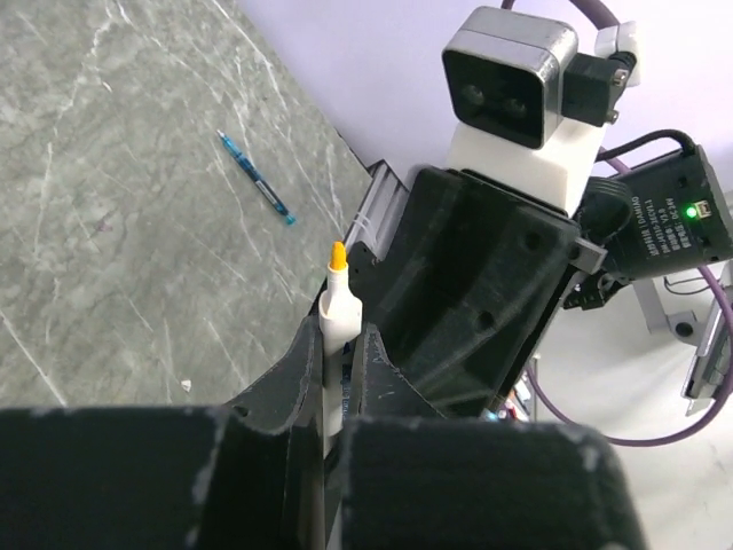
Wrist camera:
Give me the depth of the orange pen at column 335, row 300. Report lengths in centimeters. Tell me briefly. The depth is 12.7 centimeters.
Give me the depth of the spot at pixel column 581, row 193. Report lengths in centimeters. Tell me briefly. The depth is 17.4 centimeters.
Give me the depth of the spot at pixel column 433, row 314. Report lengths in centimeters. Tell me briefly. The depth is 17.1 centimeters.
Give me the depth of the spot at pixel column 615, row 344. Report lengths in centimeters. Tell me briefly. The depth is 98.5 centimeters.
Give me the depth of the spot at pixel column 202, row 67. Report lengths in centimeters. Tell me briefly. The depth is 47.7 centimeters.
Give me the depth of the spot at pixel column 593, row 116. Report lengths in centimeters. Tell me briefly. The depth is 15.9 centimeters.
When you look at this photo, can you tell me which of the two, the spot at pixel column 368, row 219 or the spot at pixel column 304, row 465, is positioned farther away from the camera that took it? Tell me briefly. I'd go with the spot at pixel column 368, row 219.
